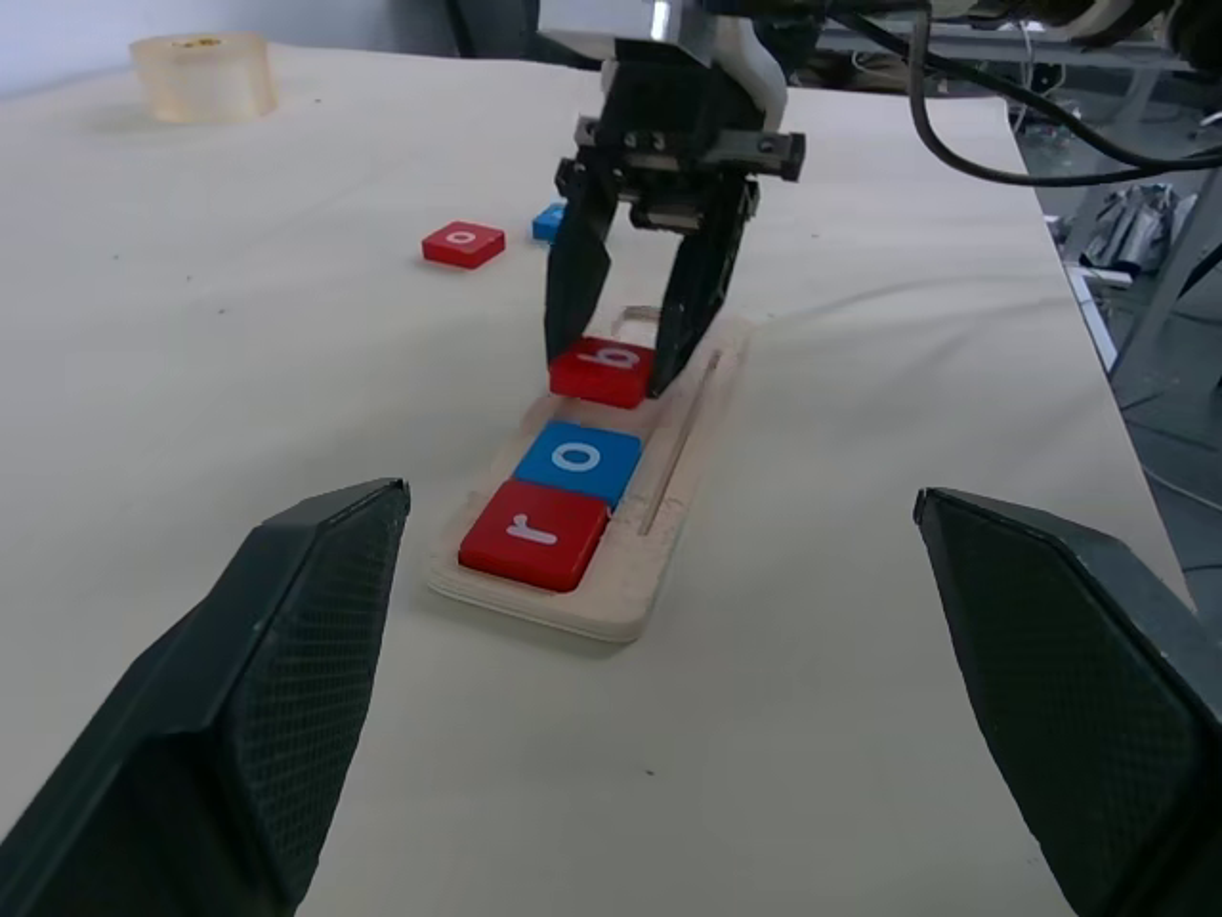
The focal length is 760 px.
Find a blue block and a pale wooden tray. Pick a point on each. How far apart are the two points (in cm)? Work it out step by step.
Blue block: pixel (583, 459), depth ≈ 21.1 cm
Pale wooden tray: pixel (676, 425), depth ≈ 23.2 cm
Gap across the image ≈ 3.0 cm
Depth gap = 23.2 - 21.1 = 2.1 cm
Distance = √(gap across the image² + depth gap²) = √(3.0² + 2.1²) = 3.7 cm
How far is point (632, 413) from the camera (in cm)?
23.6
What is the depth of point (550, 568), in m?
0.179
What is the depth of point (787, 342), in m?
0.282
